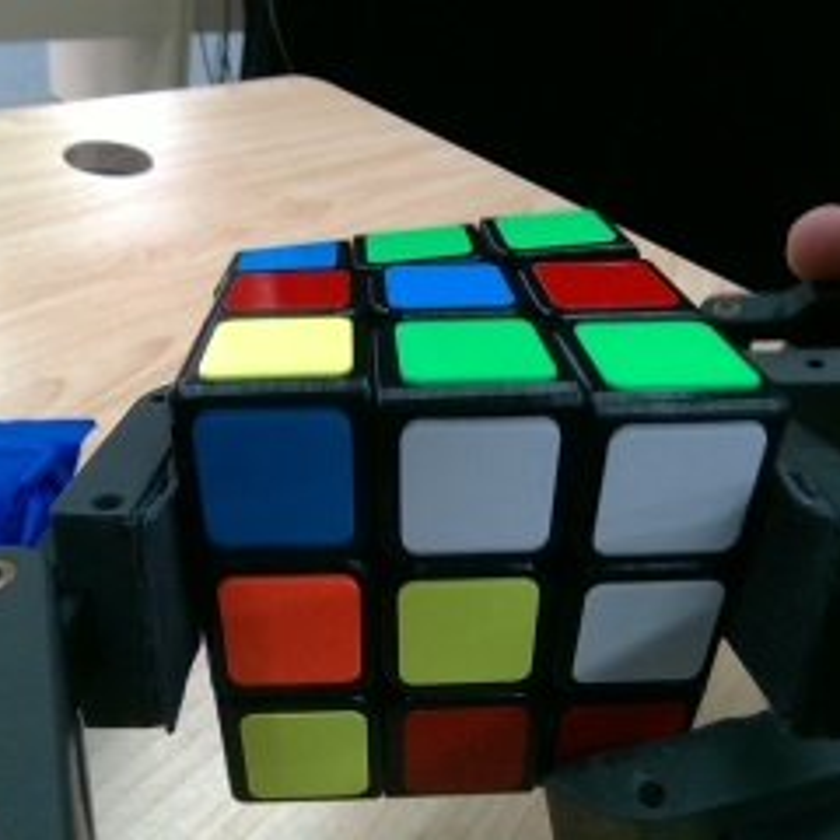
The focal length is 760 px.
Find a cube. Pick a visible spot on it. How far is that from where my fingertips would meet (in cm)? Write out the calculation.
Where the fingertips would meet: pixel (435, 463), depth: about 11.2 cm
Cube: pixel (474, 526), depth: about 7.7 cm
Forward = object depth - fingertip depth = 7.7 - 11.2 = -3.5 cm
Right of the fingertips: about 0.1 cm
Down from the fingertips: about 0.4 cm
Total distance = sqrt(forward^2 + right^2 + down^2) = sqrt((-3.5)^2 + 0.1^2 + 0.4^2) = 3.5 cm
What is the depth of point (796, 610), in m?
0.072
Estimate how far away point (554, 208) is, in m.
0.511
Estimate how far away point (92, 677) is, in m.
0.073
